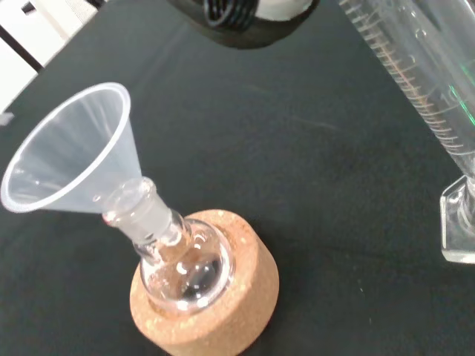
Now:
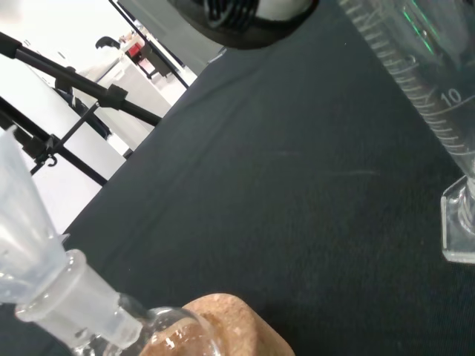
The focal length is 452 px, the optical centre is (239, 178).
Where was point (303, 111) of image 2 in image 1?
[273, 48]
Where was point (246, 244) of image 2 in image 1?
[224, 165]
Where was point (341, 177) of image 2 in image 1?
[309, 124]
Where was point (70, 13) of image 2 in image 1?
out of view
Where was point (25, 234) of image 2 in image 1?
[129, 172]
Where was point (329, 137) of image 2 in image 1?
[299, 83]
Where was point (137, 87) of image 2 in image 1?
out of view
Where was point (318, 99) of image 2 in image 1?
[288, 38]
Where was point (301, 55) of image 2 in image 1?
out of view
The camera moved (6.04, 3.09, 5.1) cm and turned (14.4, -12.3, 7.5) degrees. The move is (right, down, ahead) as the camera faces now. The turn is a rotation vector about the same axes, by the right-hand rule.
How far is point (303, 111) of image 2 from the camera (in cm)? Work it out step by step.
Match in image 1: (273, 48)
Lens distortion: small
Without the rotation = (273, 48) rotated by (-14.4, 12.3, -7.5) degrees = (360, 153)
Shift in x = 360 - 303 = 57 px
Pixels from centre = 360 - 239 = 121 px
Depth = (focal length × move right - pixels from centre × move ahead) / shift = (452 × 6.04 - 121 × 5.1) / 57 = (2730.08 - 617.1) / 57 = 2112.98 / 57 = 37.1 cm
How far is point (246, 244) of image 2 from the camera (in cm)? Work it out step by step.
Match in image 1: (224, 165)
Lens distortion: small
Without the rotation = (224, 165) rotated by (-14.4, 12.3, -7.5) degrees = (329, 277)
Shift in x = 329 - 246 = 83 px
Pixels from centre = 329 - 239 = 90 px
Depth = (focal length × move right - pixels from centre × move ahead) / shift = (452 × 6.04 - 90 × 5.1) / 83 = (2730.08 - 459) / 83 = 2271.08 / 83 = 27.4 cm
